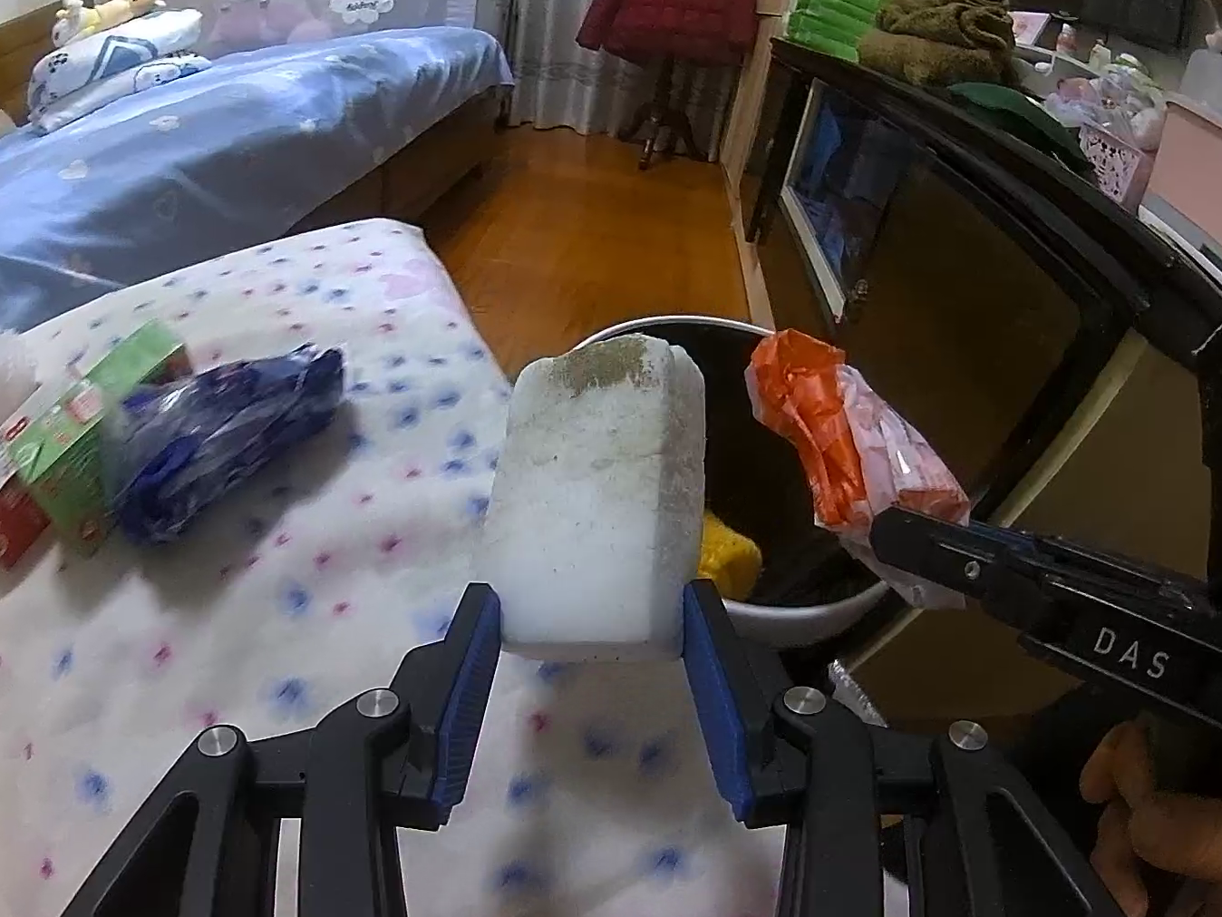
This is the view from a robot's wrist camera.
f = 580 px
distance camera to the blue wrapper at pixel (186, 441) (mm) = 147
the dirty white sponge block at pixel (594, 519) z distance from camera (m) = 0.123
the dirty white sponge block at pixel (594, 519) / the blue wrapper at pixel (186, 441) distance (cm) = 13.2
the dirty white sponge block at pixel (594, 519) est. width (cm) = 5.0
